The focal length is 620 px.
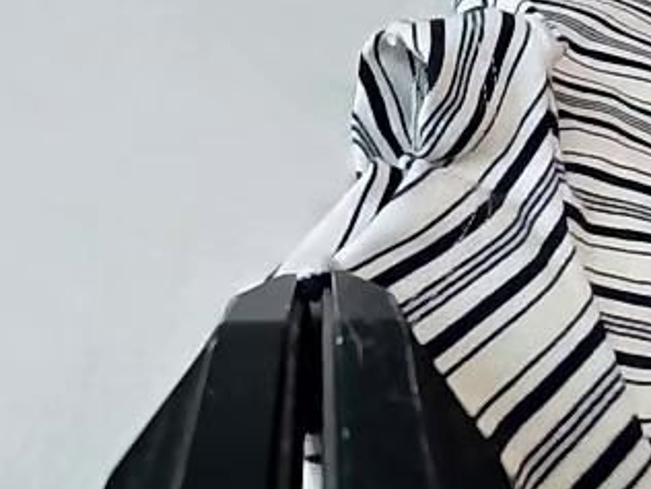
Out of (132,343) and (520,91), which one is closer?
(132,343)

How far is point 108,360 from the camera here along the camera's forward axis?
0.364ft

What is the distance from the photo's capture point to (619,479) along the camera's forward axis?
0.420ft

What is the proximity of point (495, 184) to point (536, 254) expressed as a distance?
0.02 m

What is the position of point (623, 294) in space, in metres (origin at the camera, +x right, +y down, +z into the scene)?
(0.079, 0.013, 0.164)

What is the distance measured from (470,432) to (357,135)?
3.84 inches

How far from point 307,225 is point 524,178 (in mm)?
57

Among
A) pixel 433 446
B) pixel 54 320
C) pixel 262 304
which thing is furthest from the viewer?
pixel 54 320

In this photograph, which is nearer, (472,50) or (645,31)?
(472,50)

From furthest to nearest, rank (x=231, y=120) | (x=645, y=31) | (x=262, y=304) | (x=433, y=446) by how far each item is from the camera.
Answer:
(x=645, y=31) > (x=231, y=120) > (x=262, y=304) > (x=433, y=446)

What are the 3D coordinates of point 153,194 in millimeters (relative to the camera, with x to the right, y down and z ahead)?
(-36, -10, 132)

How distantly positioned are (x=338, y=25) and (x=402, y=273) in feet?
0.29

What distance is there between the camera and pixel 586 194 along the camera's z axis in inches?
7.00

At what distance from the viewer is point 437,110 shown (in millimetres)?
152

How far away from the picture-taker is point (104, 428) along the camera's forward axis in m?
0.10

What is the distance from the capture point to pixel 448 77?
15.5 cm

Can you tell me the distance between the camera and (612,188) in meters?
0.18

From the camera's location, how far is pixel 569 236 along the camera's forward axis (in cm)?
15.4

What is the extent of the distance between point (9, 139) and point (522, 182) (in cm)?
11.5

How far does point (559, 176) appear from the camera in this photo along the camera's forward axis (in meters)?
0.16

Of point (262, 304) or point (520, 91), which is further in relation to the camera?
point (520, 91)

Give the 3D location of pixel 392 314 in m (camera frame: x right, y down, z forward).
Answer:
(0.009, 0.009, 0.078)
